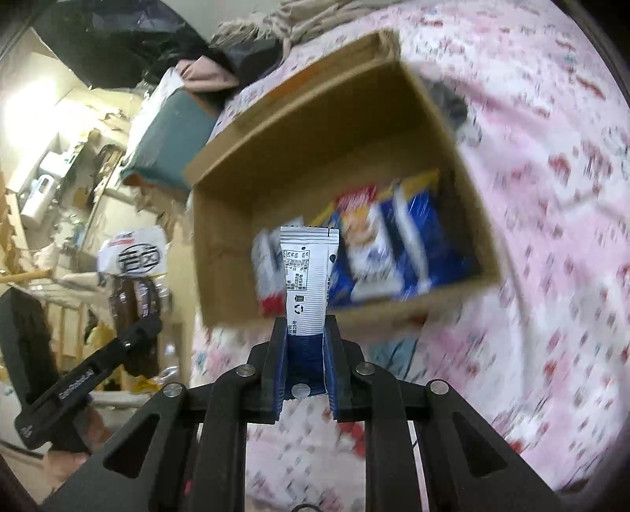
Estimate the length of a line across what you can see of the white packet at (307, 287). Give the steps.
Real size ≈ 4.8 cm
Edge pixels: (306, 335), (310, 227)
Size in the image = √((310 - 306)² + (335 - 227)²) = 108 px
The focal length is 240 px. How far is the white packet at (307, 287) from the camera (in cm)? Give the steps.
Distance = focal length × real size / size in the image = 240 × 4.8 / 108 = 10.7 cm
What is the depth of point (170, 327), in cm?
153.7
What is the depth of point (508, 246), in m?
0.162
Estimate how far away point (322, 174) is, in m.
0.279
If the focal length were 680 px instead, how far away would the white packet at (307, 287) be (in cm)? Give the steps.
Distance = focal length × real size / size in the image = 680 × 4.8 / 108 = 30.2 cm
